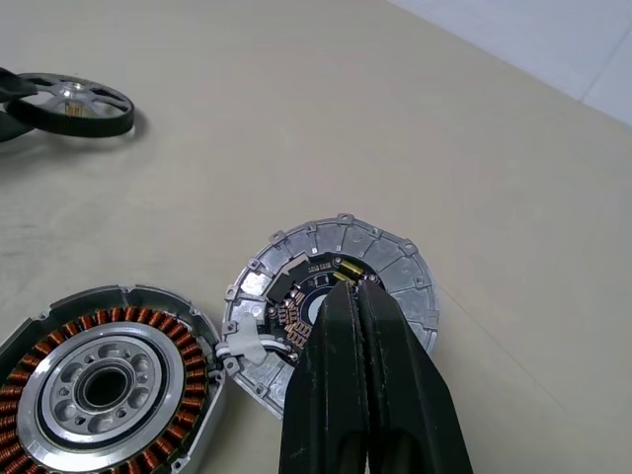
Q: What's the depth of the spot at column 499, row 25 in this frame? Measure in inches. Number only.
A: 19.5
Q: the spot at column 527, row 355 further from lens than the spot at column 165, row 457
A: Yes.
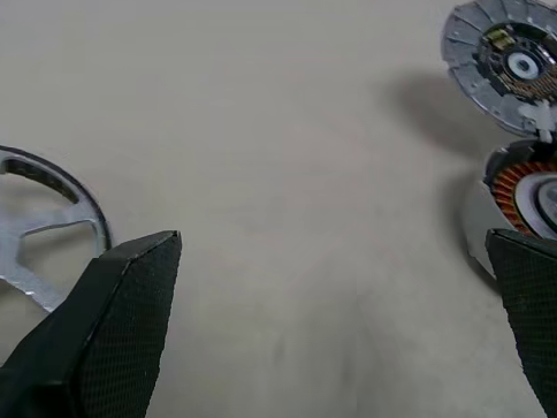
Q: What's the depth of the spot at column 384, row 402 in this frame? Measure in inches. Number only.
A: 5.5
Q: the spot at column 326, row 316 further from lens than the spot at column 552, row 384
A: Yes.
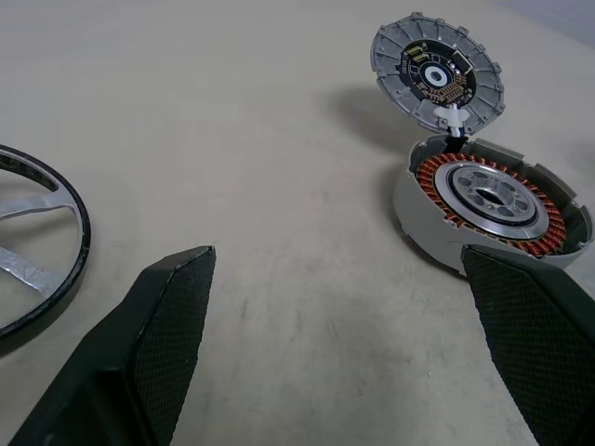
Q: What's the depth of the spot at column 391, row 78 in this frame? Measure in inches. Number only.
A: 8.5
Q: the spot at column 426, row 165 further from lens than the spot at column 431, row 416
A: Yes.
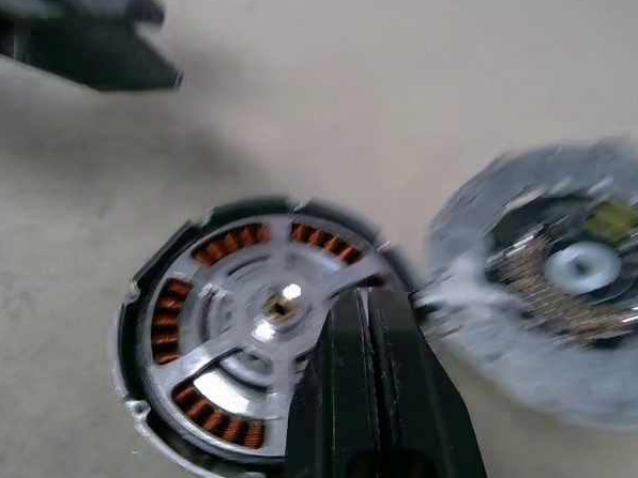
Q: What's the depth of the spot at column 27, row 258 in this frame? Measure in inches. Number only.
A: 5.9
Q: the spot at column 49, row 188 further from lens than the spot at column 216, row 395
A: Yes.
